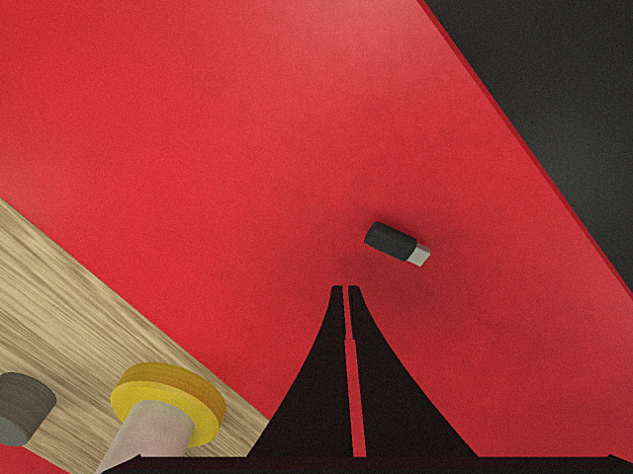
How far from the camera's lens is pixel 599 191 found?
2.792 feet

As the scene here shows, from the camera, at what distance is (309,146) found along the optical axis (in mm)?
188

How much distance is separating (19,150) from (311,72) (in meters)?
0.166

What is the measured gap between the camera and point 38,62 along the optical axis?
184 mm

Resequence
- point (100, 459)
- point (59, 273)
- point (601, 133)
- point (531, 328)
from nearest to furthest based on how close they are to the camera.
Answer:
point (531, 328) → point (59, 273) → point (100, 459) → point (601, 133)

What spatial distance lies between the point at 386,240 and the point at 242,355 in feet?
0.494

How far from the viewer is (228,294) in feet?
0.833

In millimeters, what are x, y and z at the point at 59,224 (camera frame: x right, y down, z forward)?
(-155, -7, 241)

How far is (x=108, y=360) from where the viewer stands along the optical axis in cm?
31.7

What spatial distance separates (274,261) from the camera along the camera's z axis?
0.762 feet

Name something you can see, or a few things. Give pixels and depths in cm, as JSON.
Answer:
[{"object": "cylinder", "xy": [22, 407], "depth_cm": 33.2}, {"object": "plug", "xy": [396, 244], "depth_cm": 20.1}]

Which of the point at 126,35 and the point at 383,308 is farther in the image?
the point at 383,308

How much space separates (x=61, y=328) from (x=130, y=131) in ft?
0.616

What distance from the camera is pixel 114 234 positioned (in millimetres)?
239

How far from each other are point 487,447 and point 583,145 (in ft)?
2.386

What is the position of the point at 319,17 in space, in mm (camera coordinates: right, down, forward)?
(1, -87, 157)

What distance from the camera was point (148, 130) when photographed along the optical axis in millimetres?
196

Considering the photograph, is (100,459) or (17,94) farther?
(100,459)
